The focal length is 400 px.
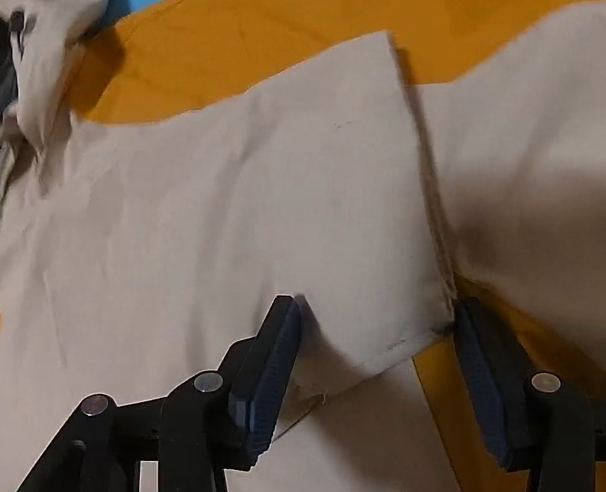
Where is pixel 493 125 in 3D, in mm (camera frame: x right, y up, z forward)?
(60, 38, 114)

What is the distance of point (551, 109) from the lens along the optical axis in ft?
0.332

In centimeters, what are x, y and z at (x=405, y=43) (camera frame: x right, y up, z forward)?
(4.0, 8.3, 14.5)

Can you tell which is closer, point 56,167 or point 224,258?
point 224,258

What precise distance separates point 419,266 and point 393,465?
0.220ft

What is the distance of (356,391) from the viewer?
0.126 metres

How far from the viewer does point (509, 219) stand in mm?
107

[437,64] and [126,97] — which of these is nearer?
[437,64]

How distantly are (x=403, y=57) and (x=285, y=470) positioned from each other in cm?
16.5

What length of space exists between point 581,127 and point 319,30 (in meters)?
0.122

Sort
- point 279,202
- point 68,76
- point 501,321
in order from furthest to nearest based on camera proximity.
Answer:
point 68,76, point 279,202, point 501,321

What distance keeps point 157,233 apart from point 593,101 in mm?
182

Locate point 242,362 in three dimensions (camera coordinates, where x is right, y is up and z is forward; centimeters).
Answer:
(-1.5, -2.7, 9.2)

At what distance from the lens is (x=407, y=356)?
11.7cm

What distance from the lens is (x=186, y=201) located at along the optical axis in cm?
17.3

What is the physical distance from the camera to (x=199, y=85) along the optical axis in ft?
0.613

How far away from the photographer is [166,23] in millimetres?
208

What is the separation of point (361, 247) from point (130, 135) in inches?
5.96

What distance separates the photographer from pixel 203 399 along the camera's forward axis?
0.256 feet

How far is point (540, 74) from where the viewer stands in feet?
0.336

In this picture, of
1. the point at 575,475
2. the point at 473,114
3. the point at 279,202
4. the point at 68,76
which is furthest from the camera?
the point at 68,76

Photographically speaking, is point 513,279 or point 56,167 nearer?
point 513,279

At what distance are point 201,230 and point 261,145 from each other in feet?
0.143
